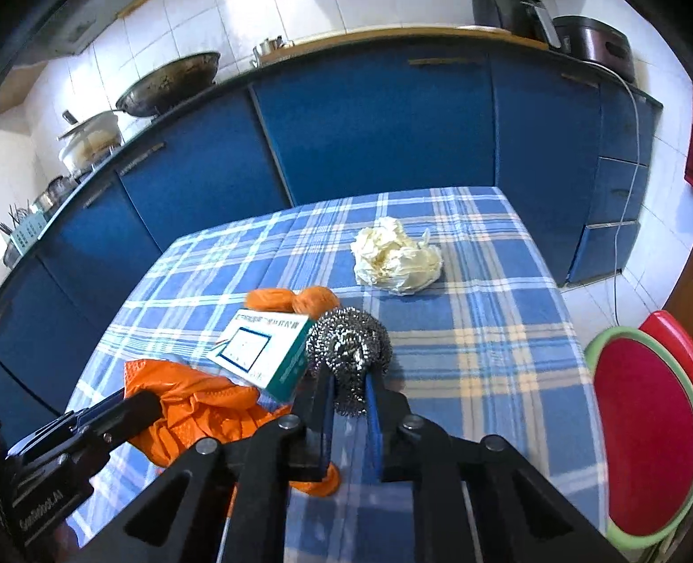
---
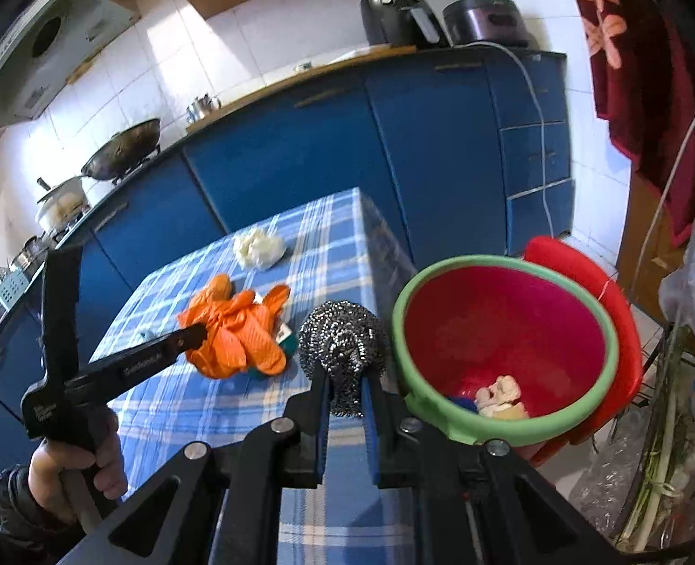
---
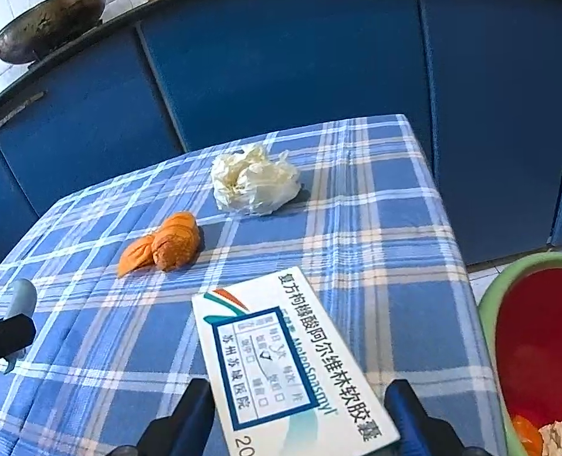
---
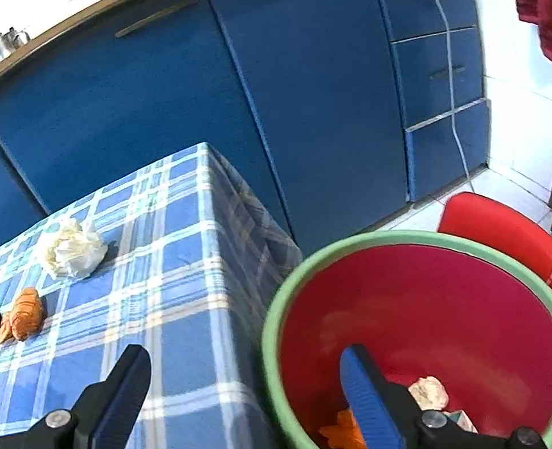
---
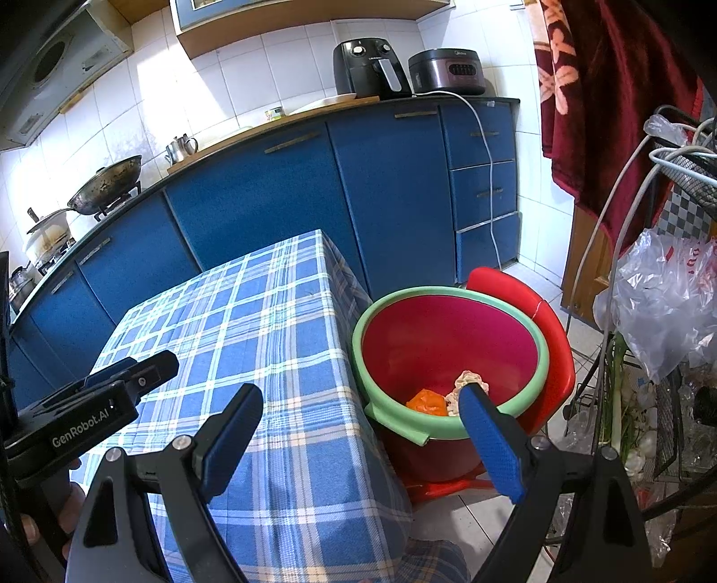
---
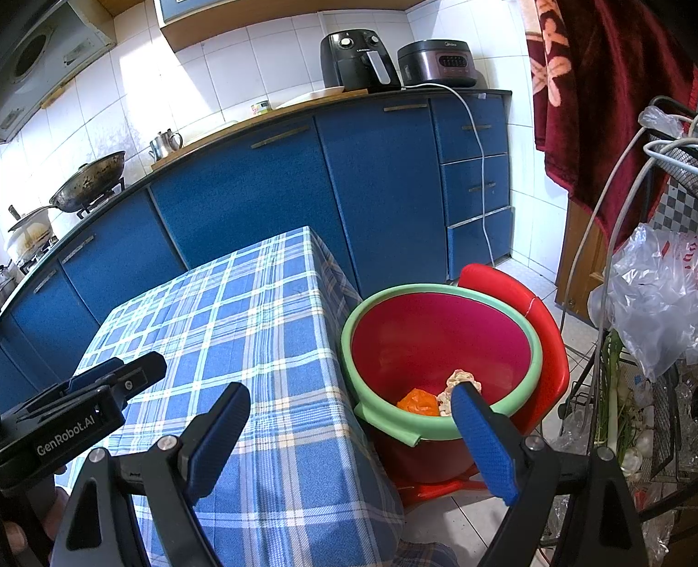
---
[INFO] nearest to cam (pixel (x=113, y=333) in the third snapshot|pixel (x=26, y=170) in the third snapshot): pixel (x=113, y=333) in the third snapshot
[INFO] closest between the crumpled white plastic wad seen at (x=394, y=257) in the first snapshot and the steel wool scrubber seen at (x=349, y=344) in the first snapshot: the steel wool scrubber
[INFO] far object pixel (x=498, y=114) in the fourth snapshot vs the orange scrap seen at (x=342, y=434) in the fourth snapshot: pixel (x=498, y=114) in the fourth snapshot
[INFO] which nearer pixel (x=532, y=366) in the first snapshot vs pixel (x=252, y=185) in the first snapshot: pixel (x=532, y=366) in the first snapshot
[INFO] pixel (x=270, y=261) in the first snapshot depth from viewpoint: 0.294 m
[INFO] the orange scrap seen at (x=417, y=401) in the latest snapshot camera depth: 0.436 m
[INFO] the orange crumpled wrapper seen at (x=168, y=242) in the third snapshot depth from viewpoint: 0.247 m
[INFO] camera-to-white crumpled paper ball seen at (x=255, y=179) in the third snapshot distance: 0.256 m
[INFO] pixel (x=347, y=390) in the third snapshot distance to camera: 0.103 m
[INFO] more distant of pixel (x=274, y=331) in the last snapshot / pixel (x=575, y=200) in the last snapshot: pixel (x=575, y=200) in the last snapshot
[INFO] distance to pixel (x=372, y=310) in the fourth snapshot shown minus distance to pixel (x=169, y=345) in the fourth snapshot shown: 0.144 m
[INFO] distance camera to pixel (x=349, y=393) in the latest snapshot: 0.282 m
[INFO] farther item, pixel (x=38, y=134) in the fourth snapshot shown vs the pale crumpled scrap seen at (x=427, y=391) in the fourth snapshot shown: pixel (x=38, y=134) in the fourth snapshot shown
